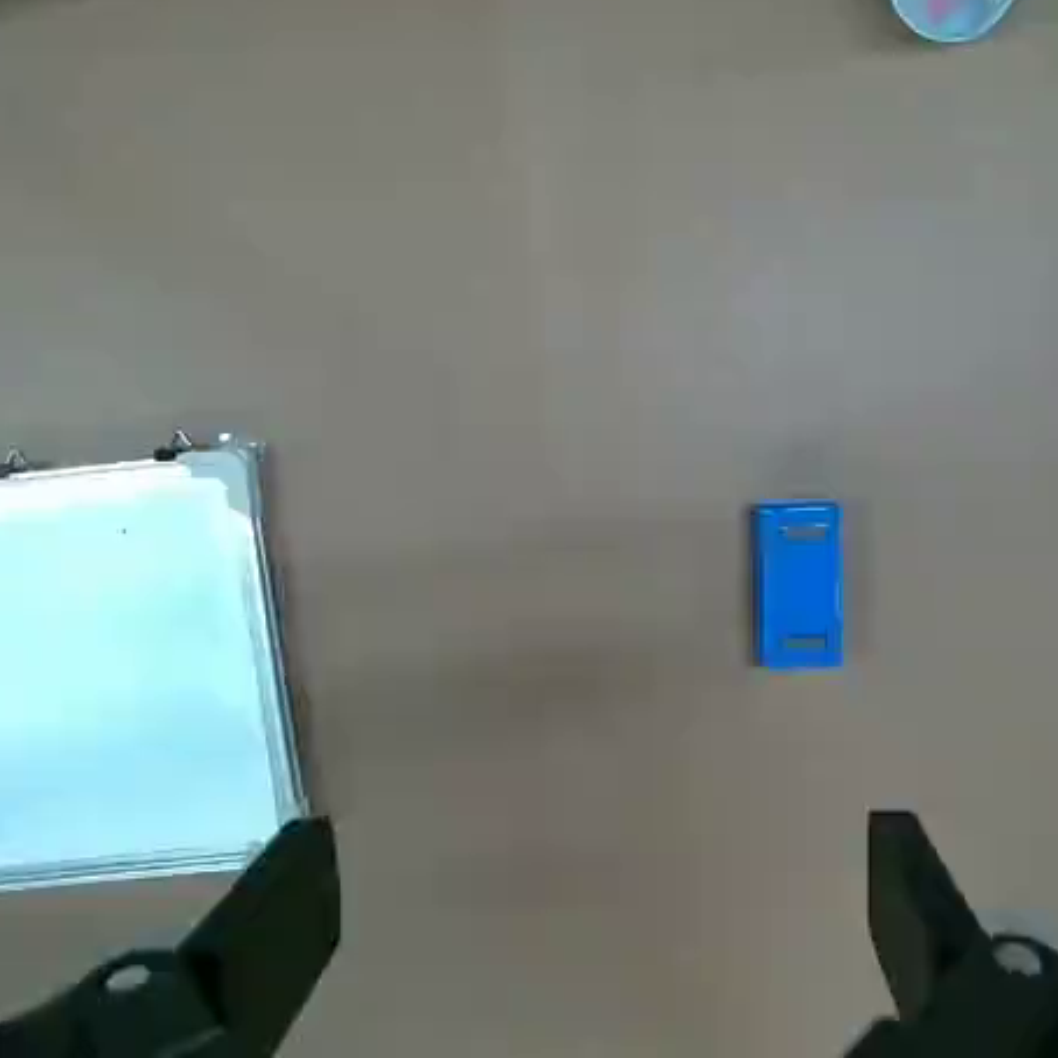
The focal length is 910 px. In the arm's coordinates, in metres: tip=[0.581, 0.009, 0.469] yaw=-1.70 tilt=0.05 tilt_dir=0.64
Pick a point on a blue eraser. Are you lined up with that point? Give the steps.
Blue eraser: pixel (793, 534)
Where the gripper would land: (675, 530)
Error right in the picture: about 0.077 m
Error up in the picture: about 0.000 m
Picture right, in the arm's axes = (cos(yaw), sin(yaw)) = (cos(-1.70), sin(-1.70)) = (-0.129, -0.992)
Picture up, in the arm's axes = (-sin(yaw), cos(yaw)) = (0.992, -0.129)
Move = error right * picture right + error up * picture up = 0.077 * (-0.129, -0.992) + 0.000 * (0.992, -0.129) = (-0.010, -0.076) m
Target = tip + move = (0.581, 0.009) + (-0.010, -0.076) = (0.571, -0.067) m
Length of the move = sqrt((-0.010)^2 + (-0.076)^2) = 0.077 m
Lined up (within 0.02 m)? 0.077 >= 0.02, so no
